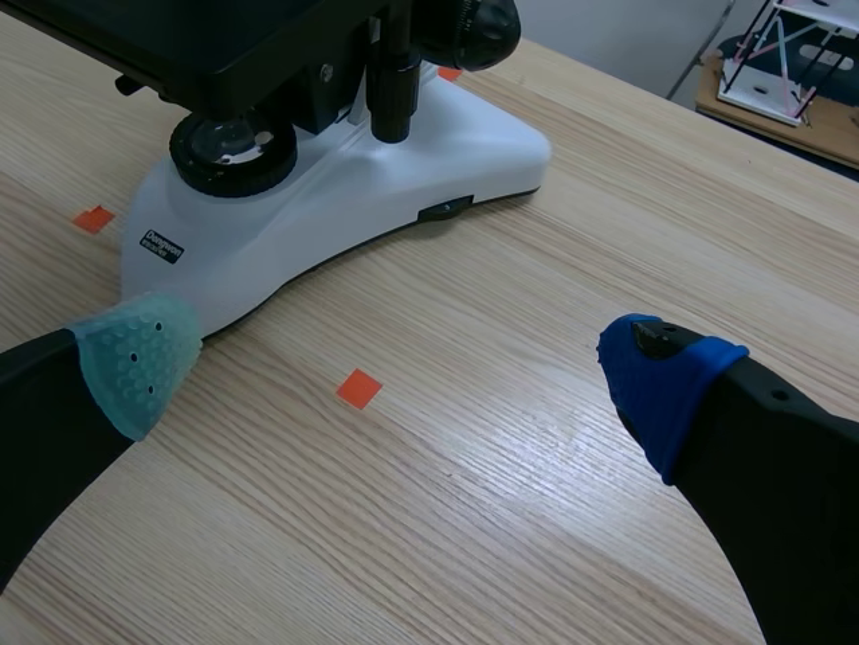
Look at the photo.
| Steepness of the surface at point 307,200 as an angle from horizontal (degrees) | 41 deg |
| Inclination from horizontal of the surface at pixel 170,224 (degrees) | 23 deg |
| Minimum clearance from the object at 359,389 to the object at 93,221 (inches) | 7.7 inches |
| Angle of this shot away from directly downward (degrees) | 31 deg |
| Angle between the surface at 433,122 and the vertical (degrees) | 76 deg |
